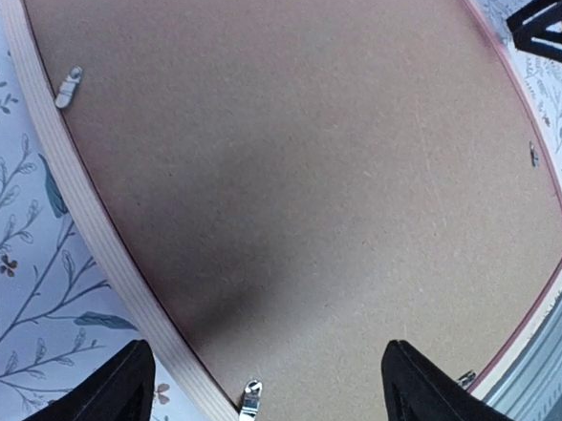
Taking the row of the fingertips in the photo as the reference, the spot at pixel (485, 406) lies below it.
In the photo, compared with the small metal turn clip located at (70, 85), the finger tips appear lower.
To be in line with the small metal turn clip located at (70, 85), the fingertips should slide 9.8 cm left.
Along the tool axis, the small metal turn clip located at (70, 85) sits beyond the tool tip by 8.3 cm.
